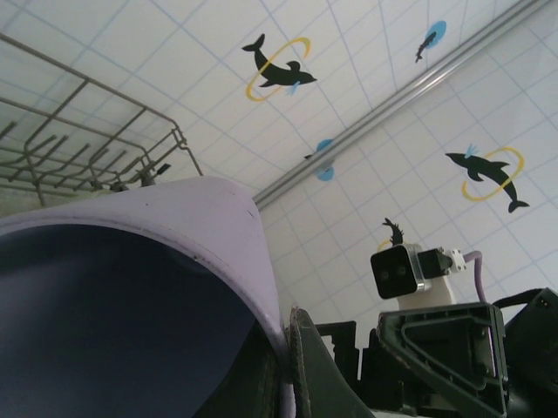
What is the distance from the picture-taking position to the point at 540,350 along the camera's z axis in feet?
0.81

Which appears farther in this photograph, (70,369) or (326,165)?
(326,165)

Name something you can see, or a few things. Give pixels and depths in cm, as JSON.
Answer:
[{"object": "cup wall", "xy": [183, 205], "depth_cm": 8.9}]

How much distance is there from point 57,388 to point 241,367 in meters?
0.08

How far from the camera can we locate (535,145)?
0.69 meters

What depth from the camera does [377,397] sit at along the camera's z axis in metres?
0.25

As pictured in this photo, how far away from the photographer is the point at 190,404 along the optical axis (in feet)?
0.37

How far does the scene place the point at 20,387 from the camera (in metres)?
0.10

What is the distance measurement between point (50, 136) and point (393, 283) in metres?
0.44

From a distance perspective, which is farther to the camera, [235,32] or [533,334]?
[235,32]

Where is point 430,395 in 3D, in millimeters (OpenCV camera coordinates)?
(106, 129, 235)

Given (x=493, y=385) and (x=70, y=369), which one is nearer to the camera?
(x=70, y=369)

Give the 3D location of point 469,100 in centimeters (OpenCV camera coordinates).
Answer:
(42.3, -24.3, 74.8)

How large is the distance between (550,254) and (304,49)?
612 mm

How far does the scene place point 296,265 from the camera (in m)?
0.87

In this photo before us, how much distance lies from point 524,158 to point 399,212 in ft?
0.88

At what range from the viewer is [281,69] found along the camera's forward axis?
1.776ft

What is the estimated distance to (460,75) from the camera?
760 millimetres
